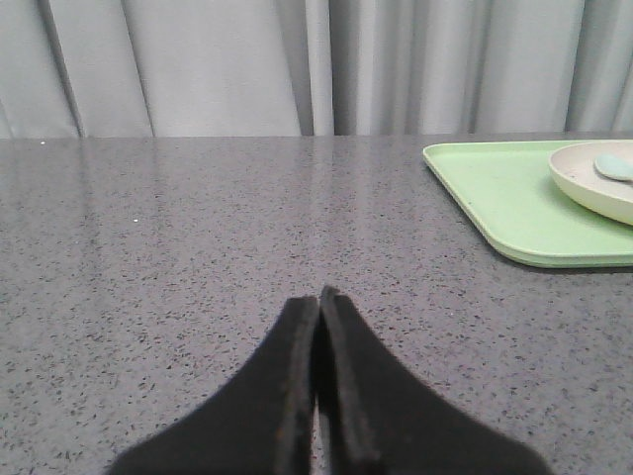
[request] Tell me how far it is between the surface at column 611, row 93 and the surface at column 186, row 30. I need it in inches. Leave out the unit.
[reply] 21.2
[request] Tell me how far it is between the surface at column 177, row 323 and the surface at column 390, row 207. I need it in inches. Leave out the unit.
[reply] 8.3
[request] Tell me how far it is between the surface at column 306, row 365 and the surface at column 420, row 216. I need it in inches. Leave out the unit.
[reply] 12.7
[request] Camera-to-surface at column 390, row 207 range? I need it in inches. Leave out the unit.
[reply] 16.1
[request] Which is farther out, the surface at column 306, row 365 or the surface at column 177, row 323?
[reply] surface at column 177, row 323
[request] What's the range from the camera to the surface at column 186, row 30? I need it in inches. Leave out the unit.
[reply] 22.9
